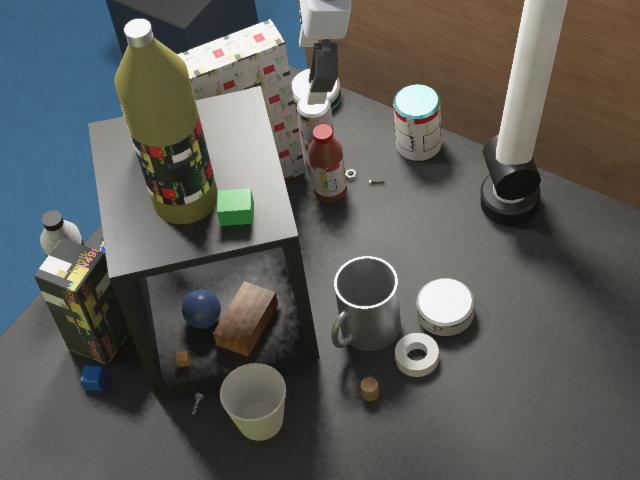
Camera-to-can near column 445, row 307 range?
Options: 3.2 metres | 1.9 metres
1.9 metres
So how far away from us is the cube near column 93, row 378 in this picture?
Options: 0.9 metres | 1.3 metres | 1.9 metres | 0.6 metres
1.9 metres
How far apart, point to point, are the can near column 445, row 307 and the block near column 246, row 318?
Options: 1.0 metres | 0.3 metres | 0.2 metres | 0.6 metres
0.3 metres
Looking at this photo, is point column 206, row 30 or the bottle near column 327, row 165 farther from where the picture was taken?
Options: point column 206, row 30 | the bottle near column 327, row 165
point column 206, row 30
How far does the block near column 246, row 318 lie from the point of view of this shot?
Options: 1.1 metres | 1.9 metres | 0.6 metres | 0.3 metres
1.9 metres
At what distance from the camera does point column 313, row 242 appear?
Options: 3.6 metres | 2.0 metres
2.0 metres
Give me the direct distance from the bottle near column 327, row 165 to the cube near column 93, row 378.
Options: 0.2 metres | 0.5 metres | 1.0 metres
0.5 metres
